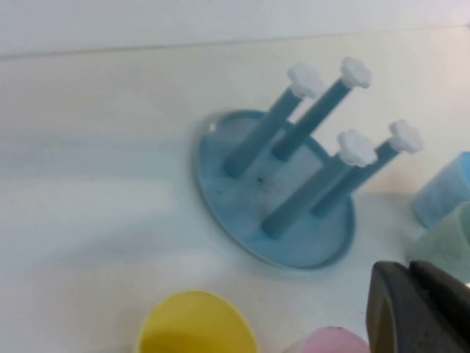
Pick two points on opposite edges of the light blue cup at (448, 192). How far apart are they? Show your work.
Real span ≈ 4.7 cm
Edges: (435, 175), (458, 204)
Span in pixels = √((458 - 435)² + (204 - 175)²) = 37 px
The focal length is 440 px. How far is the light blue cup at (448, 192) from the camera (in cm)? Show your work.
Depth = focal length × real span / span in pixels = 440 × 4.7 / 37 = 55.9 cm
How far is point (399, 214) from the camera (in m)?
0.572
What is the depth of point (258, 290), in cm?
42.8
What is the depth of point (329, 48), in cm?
72.5
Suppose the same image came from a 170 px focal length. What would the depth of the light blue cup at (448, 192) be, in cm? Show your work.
Depth = focal length × real span / span in pixels = 170 × 4.7 / 37 = 21.6 cm
